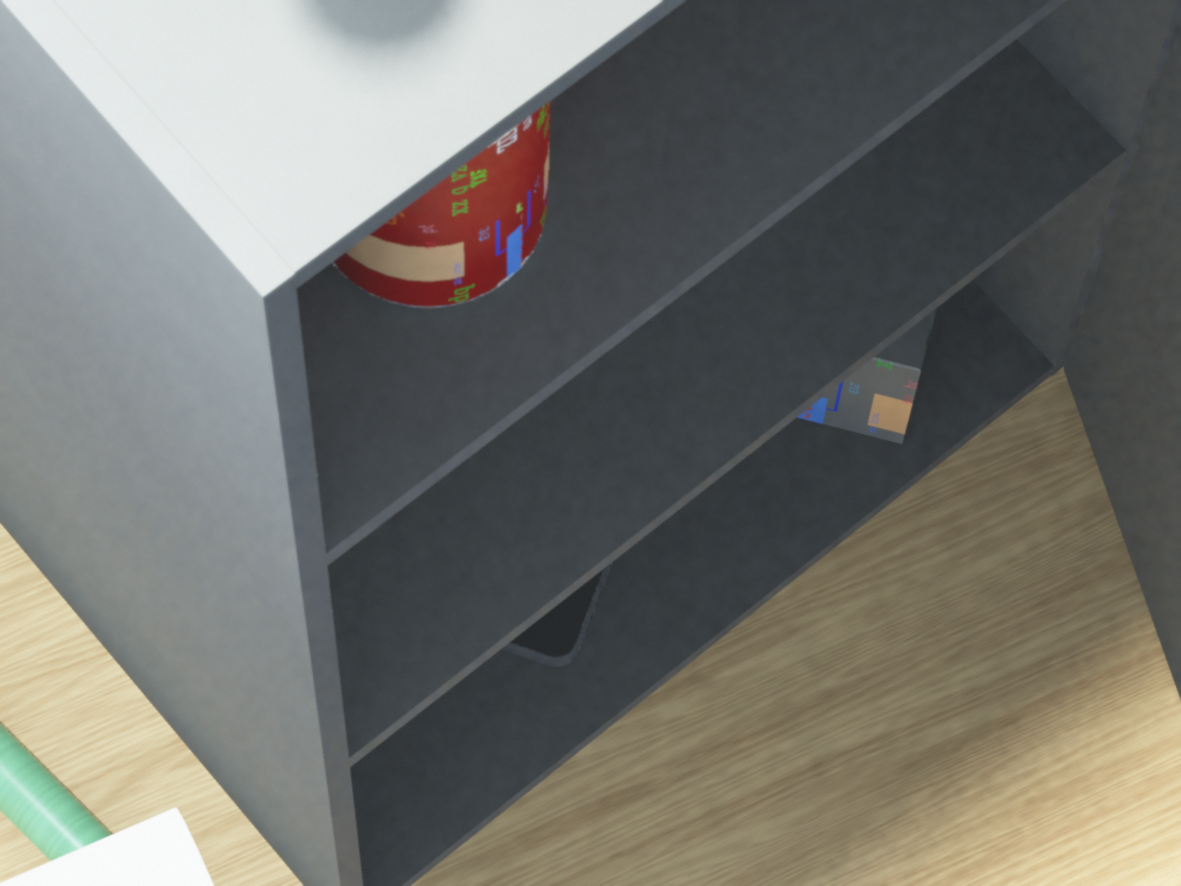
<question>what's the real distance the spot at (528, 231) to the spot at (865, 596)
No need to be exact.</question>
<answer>approximately 0.5 m</answer>
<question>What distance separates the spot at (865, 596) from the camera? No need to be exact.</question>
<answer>approximately 1.6 m</answer>
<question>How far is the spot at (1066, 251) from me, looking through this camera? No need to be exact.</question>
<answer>approximately 1.6 m</answer>
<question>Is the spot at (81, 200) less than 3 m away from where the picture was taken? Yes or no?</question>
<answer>yes</answer>
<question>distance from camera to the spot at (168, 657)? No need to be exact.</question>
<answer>approximately 1.5 m</answer>
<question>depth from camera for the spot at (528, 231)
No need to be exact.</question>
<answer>approximately 1.2 m</answer>
